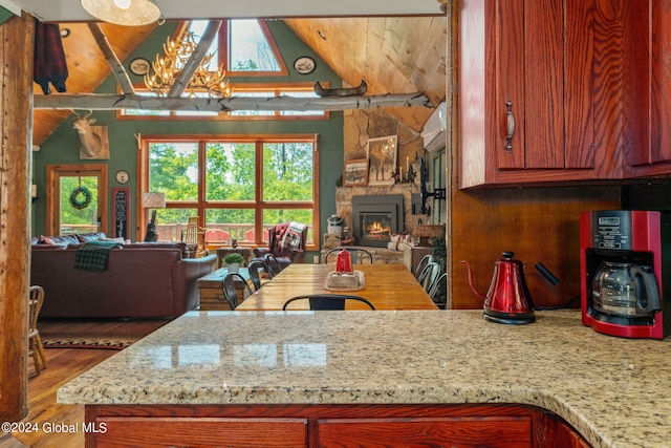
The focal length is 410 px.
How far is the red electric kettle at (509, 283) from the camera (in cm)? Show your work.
Endpoints: (467, 281), (558, 281)
Actual size ≈ 25.9 cm
Size in the image = 558 - 467 = 91 px
Depth = focal length * actual size / size in the image = 410 * 25.9 / 91 = 116.7 cm
